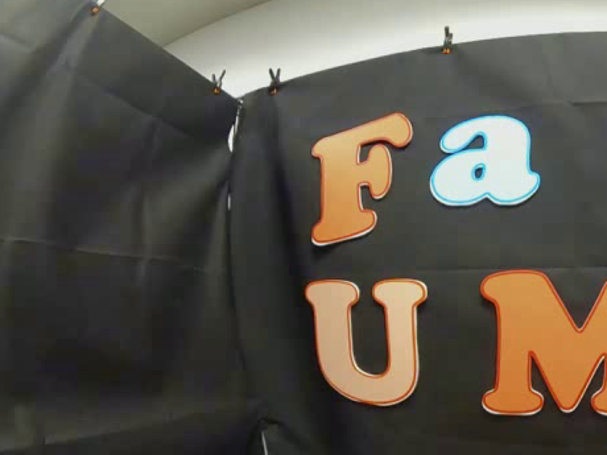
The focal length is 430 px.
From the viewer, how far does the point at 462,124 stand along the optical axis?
88.5 cm

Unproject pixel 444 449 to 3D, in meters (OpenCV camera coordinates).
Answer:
(0.248, 0.515, 0.720)

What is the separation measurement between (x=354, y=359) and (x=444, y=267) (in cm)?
31.9

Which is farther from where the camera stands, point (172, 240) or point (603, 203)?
point (172, 240)

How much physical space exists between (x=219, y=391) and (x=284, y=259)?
421 mm

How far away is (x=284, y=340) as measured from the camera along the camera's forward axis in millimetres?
1080

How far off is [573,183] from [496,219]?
174mm

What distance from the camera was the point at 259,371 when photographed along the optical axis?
3.588ft

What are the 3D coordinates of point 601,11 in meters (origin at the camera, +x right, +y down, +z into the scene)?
(0.723, -0.760, 0.848)

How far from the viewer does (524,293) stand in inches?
26.74

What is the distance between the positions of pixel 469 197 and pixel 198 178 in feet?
2.440

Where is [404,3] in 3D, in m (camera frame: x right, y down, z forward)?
(0.233, -0.859, 1.227)

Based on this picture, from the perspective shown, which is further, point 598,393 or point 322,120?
point 322,120

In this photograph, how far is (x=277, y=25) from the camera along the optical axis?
4.935 ft

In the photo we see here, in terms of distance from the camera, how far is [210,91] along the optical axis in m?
1.258

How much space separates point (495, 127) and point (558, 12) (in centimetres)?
53.3

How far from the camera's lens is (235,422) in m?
0.999

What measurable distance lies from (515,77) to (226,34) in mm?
1281

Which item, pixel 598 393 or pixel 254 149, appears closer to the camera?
pixel 598 393

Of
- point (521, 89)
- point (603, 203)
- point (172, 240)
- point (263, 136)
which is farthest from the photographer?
point (263, 136)

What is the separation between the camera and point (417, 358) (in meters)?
0.802

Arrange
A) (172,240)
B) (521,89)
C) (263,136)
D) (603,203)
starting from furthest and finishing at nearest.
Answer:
(263,136) > (172,240) > (521,89) > (603,203)

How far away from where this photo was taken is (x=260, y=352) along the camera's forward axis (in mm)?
1099
